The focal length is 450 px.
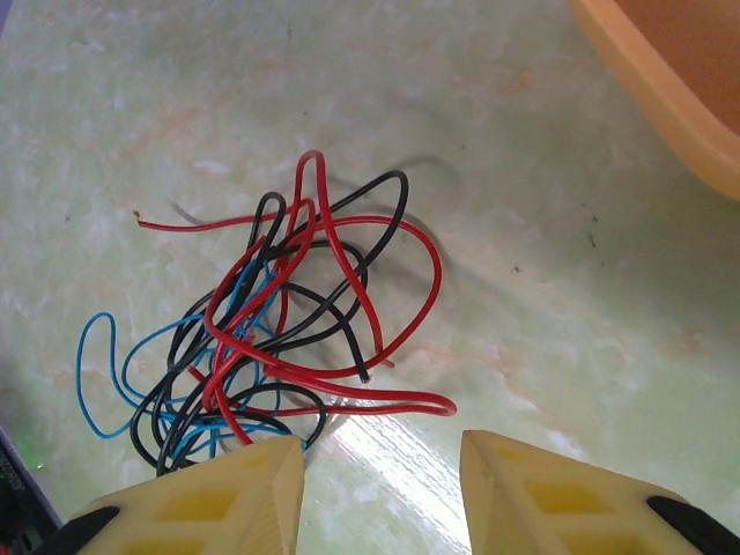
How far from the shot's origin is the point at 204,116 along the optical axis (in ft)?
0.893

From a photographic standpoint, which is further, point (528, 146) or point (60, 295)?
point (60, 295)

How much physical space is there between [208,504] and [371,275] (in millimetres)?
151

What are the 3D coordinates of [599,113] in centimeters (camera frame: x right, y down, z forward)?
(8.9, -6.5, 17.5)

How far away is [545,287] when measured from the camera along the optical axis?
0.181 m

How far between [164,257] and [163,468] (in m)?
0.128

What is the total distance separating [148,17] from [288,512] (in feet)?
1.112

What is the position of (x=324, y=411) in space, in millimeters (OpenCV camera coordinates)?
(-24, 64, 218)

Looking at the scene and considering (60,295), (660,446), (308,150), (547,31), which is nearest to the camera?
(660,446)

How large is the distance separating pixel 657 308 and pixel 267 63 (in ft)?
0.749

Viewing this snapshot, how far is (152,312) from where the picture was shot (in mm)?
283

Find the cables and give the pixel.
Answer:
(278, 324)

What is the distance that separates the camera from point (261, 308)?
0.769 feet

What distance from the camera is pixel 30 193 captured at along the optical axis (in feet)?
1.161

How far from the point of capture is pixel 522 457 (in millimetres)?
77

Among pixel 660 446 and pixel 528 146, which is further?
pixel 528 146

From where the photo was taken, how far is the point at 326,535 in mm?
218

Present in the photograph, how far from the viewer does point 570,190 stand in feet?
0.586
